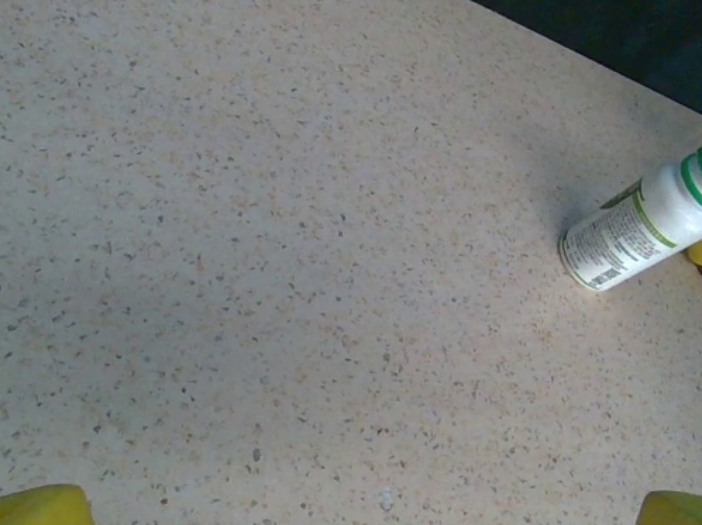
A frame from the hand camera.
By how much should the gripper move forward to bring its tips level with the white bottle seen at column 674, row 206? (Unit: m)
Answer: Something like 0.238 m.
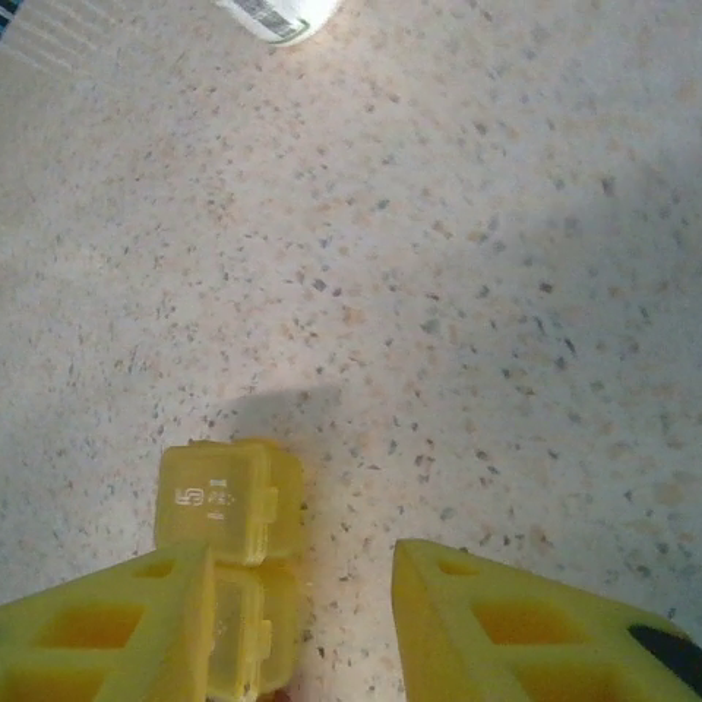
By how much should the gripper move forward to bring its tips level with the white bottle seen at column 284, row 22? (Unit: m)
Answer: Something like 0.143 m.
